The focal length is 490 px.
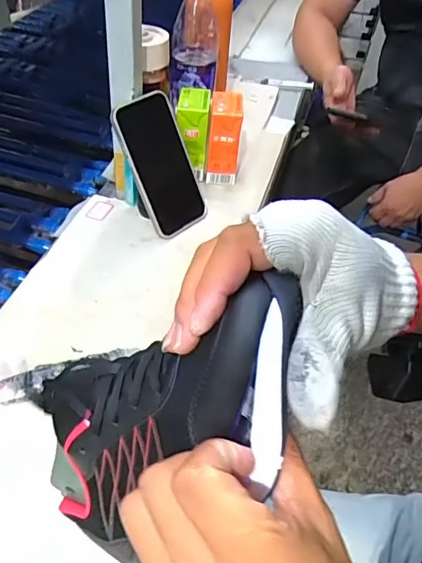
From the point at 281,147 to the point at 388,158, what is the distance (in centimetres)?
37.7

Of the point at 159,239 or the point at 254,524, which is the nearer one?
the point at 254,524

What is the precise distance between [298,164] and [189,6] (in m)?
0.486

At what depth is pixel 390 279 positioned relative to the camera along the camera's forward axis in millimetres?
270

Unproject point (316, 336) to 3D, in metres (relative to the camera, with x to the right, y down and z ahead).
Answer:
(0.049, 0.025, 0.230)

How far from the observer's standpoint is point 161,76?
0.597 meters

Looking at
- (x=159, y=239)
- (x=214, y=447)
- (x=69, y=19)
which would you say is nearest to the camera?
(x=214, y=447)

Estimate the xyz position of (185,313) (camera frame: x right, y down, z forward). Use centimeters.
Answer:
(-1.3, 1.6, 25.1)

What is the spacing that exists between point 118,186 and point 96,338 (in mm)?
246

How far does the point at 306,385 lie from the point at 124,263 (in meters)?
0.390

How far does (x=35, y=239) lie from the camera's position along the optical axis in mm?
677

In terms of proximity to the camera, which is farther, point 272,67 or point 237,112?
point 272,67

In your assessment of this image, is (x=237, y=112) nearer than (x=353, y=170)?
Yes

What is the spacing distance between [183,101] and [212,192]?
124 millimetres

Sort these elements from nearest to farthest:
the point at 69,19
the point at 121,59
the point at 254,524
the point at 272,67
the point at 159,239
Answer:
the point at 254,524, the point at 121,59, the point at 159,239, the point at 272,67, the point at 69,19

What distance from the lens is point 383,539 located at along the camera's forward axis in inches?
18.82

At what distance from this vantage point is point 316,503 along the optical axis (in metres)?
0.236

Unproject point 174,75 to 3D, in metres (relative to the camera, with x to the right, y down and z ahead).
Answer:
(-0.051, -0.281, 0.661)

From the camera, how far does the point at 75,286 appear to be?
53.6 cm

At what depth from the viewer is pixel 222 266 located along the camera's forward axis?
23.1cm

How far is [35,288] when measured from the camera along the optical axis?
53.4 centimetres

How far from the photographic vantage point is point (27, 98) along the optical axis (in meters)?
0.942

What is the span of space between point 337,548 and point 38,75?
1.058 meters
